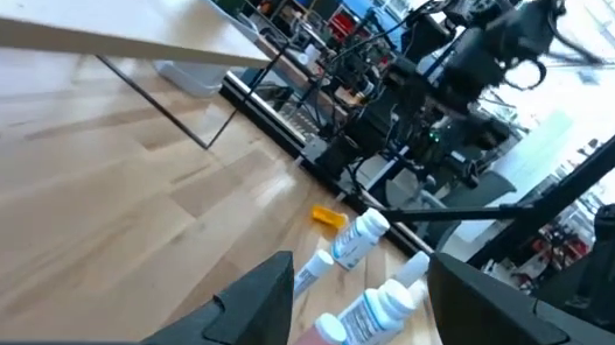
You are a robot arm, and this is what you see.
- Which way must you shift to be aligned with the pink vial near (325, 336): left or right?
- The answer is left.
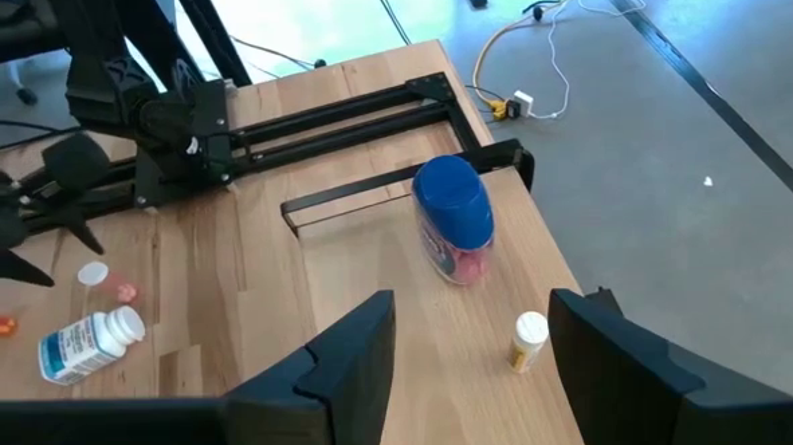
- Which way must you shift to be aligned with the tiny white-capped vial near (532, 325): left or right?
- The answer is right.
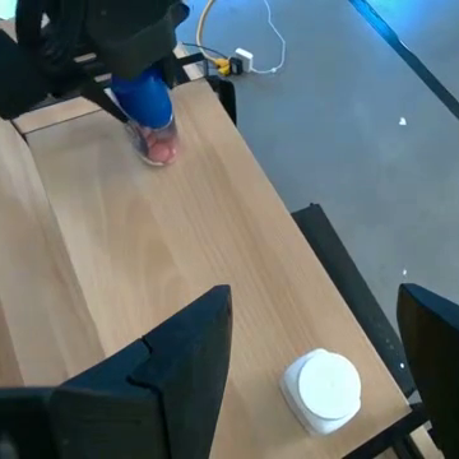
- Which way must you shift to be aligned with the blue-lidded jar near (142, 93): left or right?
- The answer is left.
